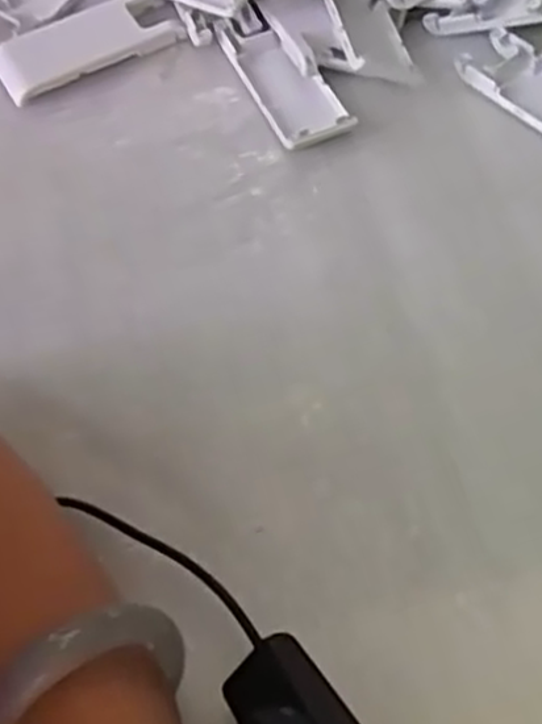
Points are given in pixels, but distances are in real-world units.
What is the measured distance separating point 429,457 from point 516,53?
243 millimetres

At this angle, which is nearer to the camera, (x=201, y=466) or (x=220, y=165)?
(x=201, y=466)

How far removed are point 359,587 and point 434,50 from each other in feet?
0.98

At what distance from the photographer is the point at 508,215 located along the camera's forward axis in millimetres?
431

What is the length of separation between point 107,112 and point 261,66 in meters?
0.09

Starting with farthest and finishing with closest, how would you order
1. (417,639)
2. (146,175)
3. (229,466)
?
(146,175), (229,466), (417,639)

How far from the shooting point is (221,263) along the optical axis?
0.44 metres

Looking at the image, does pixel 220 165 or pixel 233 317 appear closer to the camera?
pixel 233 317

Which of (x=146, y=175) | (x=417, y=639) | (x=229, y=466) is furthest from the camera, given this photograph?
(x=146, y=175)

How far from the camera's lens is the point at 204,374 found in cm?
41.0

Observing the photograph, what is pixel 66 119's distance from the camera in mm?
495

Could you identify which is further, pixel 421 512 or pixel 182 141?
pixel 182 141

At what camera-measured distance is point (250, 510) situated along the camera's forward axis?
0.38 m

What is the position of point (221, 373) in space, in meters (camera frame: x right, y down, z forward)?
(-0.021, 0.004, 0.410)

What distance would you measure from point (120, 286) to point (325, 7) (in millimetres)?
194

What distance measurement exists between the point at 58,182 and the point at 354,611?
0.25 m

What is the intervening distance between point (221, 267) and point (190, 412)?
75 mm

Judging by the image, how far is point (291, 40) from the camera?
1.629ft

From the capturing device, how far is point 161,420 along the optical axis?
401 mm

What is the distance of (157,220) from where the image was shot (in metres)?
0.45

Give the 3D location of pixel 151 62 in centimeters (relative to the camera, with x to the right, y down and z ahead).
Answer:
(-6.6, -16.5, 50.8)

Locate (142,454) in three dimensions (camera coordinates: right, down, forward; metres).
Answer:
(-0.052, 0.037, 0.395)

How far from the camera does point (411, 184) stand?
449mm
